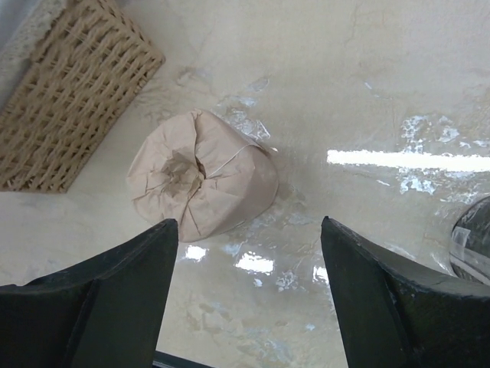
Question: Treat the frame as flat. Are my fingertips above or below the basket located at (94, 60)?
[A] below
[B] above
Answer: A

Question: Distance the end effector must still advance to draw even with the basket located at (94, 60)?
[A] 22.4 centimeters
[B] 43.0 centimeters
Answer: A

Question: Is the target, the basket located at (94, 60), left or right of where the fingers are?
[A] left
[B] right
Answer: A

